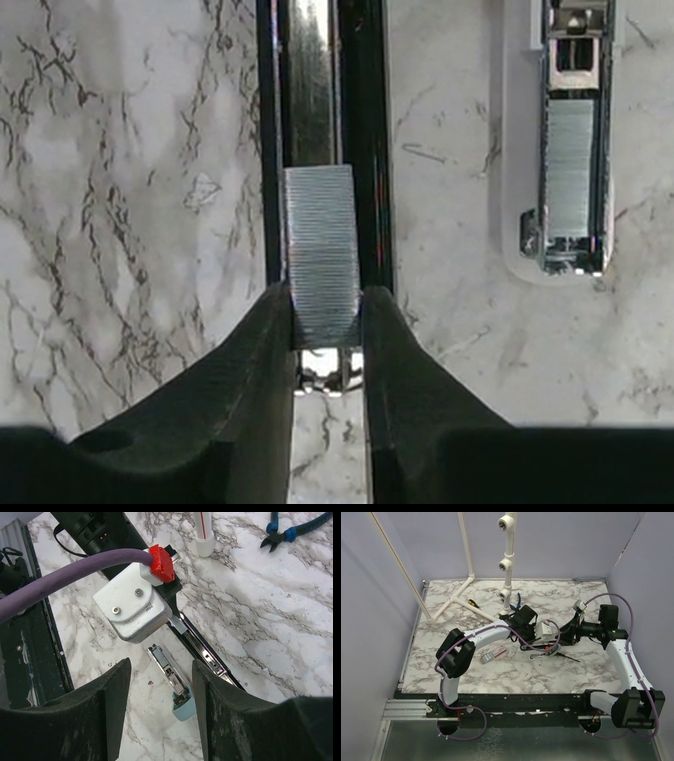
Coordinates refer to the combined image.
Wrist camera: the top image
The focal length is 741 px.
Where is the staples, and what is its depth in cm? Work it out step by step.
Location: (321, 243)
Opposite edges: (316, 165), (327, 347)
Size in pixels = √((327 - 316)² + (347 - 165)²) = 182 px
True size ≈ 3.3 cm
Distance from the camera = focal length × true size / size in pixels = 741 × 3.3 / 182 = 13.4 cm
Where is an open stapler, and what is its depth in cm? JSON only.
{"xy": [315, 32], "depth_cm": 17.4}
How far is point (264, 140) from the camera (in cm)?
19.2
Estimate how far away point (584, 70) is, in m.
0.17
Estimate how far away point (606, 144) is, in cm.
17.4
